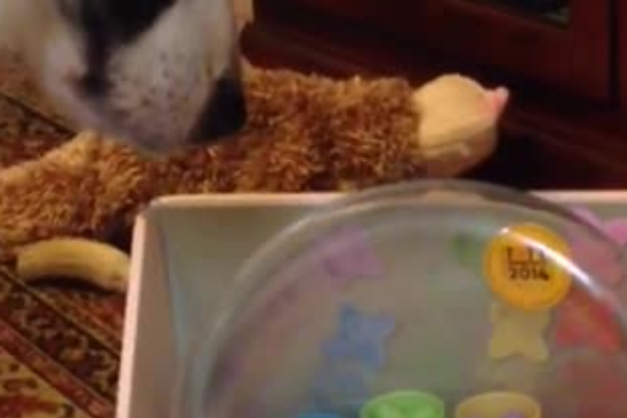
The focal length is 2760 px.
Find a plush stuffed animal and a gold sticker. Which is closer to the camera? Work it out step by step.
Plush stuffed animal: pixel (257, 158), depth ≈ 176.4 cm
Gold sticker: pixel (529, 267), depth ≈ 135.1 cm
Depths: 135.1 < 176.4
Closer: gold sticker
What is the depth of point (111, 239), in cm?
182.1
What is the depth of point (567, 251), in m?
1.340
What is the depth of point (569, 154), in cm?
185.2
